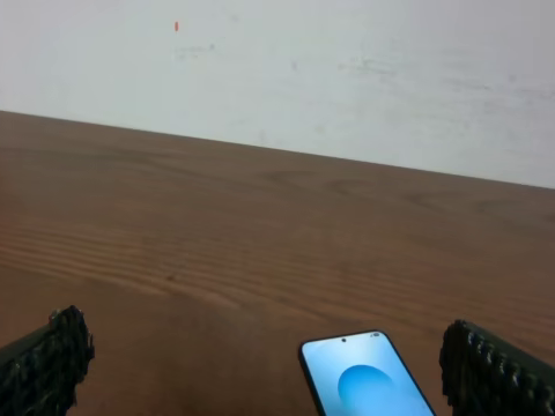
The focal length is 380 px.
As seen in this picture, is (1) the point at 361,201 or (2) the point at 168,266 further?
(1) the point at 361,201

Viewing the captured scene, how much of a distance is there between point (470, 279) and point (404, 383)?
175 mm

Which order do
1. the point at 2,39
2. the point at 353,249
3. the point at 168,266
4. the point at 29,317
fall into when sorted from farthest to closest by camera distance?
1. the point at 2,39
2. the point at 353,249
3. the point at 168,266
4. the point at 29,317

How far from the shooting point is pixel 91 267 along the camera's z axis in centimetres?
33.6

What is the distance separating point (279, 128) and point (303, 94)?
0.218ft

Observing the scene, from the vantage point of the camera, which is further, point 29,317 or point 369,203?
point 369,203

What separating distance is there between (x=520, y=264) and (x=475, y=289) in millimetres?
91

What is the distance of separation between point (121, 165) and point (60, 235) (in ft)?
0.531

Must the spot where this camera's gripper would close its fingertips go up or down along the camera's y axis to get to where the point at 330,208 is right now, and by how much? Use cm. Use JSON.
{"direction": "up", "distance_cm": 3.3}

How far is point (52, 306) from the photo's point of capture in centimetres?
29.4

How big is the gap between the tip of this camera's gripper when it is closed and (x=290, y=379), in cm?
19.4

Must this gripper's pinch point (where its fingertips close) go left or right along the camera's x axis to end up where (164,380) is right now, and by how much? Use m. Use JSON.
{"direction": "left", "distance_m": 0.074}

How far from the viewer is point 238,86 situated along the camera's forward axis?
574 millimetres

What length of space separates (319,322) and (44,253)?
0.261 meters

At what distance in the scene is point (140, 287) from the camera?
1.065ft

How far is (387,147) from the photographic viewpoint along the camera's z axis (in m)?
0.605

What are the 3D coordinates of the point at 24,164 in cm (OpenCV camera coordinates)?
(-33.1, -5.7, 47.9)

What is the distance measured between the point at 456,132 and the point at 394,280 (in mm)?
323

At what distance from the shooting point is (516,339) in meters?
0.329

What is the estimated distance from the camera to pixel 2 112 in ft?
2.034

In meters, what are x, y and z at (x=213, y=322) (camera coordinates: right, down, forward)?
(-0.052, 0.093, 0.302)

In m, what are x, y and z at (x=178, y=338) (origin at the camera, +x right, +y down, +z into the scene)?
(-0.076, 0.100, 0.286)

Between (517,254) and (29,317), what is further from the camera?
(517,254)

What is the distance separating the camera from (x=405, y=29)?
1.701 ft

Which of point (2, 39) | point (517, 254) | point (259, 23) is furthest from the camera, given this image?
point (2, 39)

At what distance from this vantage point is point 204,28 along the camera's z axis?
537mm

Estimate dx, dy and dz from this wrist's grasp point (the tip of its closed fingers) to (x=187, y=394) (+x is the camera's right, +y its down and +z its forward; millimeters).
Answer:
(-56, 91, 153)
